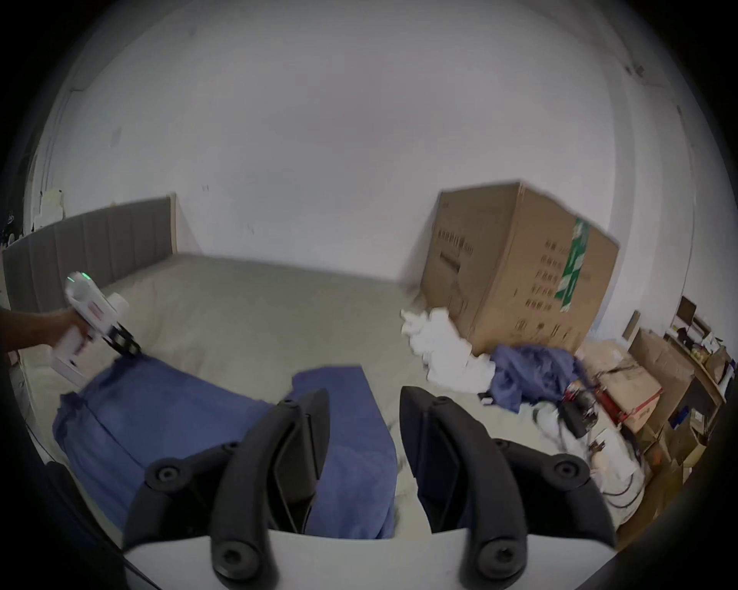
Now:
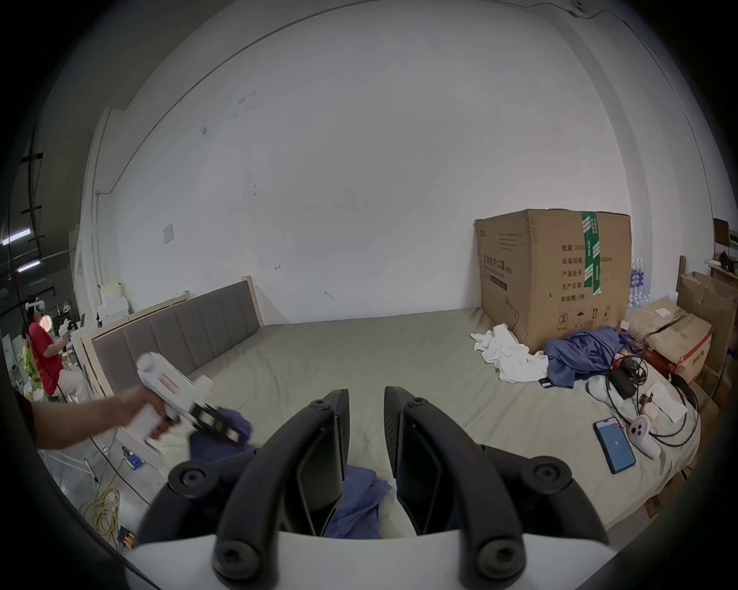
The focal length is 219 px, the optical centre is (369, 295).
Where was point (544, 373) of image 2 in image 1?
[487, 385]
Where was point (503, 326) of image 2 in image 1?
[443, 312]
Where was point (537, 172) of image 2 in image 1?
[525, 169]
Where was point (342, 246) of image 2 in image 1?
[281, 176]
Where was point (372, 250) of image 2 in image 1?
[313, 189]
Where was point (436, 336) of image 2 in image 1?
[359, 305]
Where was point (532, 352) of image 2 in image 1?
[475, 353]
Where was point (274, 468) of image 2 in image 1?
on the gripper
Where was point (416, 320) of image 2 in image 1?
[341, 281]
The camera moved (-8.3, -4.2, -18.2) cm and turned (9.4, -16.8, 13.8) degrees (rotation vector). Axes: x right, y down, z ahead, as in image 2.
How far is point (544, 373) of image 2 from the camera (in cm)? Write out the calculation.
In image 1: (487, 385)
Lens distortion: too large to triangulate
Depth ~ 48.5 cm
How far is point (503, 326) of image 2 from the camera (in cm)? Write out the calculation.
In image 1: (443, 312)
Lens distortion: too large to triangulate
Depth ~ 72.9 cm
